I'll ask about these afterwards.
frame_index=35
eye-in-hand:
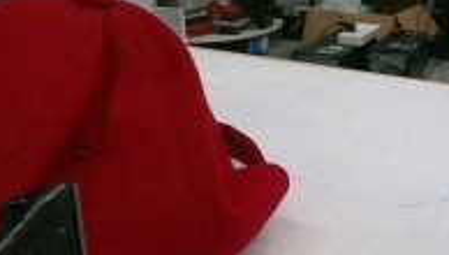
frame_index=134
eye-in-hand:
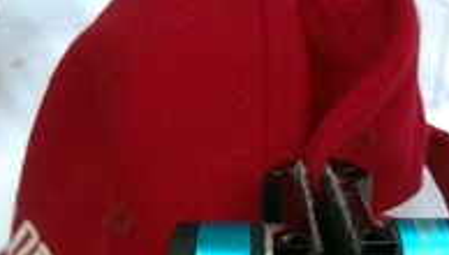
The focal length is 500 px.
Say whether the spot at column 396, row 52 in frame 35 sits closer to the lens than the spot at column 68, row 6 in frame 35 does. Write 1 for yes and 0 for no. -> 0
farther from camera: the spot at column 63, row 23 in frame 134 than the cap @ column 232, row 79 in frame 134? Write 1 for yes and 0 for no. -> 1
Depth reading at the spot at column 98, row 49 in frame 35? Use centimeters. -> Close to 18.9 cm.
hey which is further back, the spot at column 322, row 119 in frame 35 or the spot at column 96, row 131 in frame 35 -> the spot at column 322, row 119 in frame 35
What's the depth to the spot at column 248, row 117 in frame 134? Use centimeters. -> About 14.4 cm.
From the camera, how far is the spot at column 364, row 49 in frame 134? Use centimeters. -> Close to 15.6 cm.
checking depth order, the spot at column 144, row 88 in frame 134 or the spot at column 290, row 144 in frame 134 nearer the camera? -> It looks like the spot at column 290, row 144 in frame 134 is nearer.
